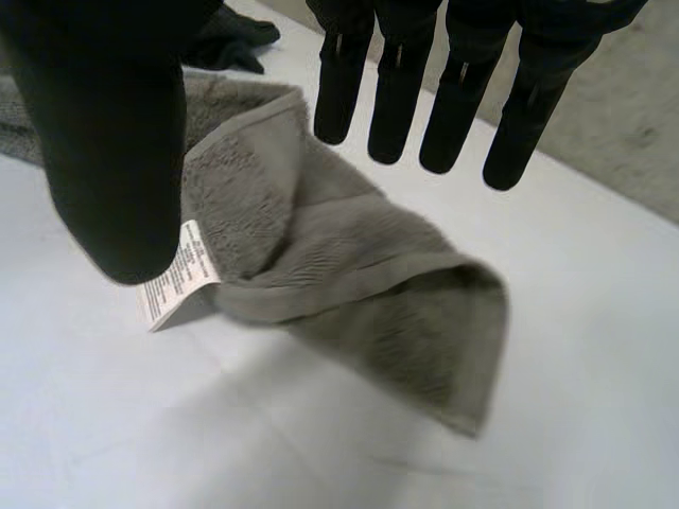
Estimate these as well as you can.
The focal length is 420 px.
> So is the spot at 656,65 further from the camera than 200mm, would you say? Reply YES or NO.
YES.
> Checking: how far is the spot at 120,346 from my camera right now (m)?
0.225m.
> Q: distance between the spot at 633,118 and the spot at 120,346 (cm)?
58.8cm.
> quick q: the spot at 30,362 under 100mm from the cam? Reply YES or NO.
NO.
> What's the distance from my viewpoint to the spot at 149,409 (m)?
0.207m.
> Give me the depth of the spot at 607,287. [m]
0.353m.
